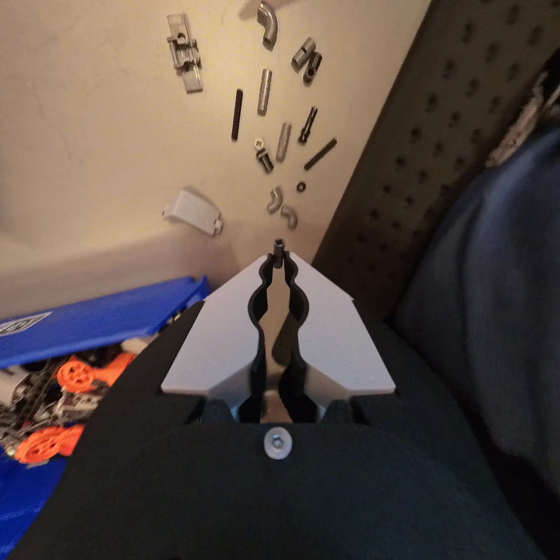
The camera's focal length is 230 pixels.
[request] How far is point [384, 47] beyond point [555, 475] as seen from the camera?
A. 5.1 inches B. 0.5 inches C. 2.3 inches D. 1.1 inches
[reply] C
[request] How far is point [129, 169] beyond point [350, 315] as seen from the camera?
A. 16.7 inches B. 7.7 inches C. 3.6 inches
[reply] C
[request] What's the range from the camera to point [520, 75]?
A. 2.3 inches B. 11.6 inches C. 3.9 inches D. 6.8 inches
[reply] D
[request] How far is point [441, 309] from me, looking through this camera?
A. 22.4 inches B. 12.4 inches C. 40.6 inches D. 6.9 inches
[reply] D
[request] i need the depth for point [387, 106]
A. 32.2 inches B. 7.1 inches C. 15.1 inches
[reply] B
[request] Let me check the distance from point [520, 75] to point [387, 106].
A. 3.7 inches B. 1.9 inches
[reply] A
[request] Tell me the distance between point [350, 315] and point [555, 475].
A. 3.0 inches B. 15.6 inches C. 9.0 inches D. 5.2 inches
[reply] D
